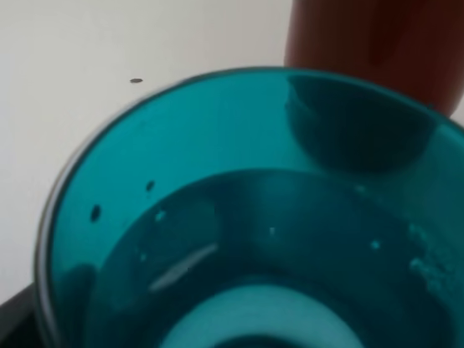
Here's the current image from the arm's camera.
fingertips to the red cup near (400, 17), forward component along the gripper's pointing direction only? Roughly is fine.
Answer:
0.07 m from the fingertips.
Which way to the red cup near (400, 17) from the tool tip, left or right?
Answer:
From what I can see, right.
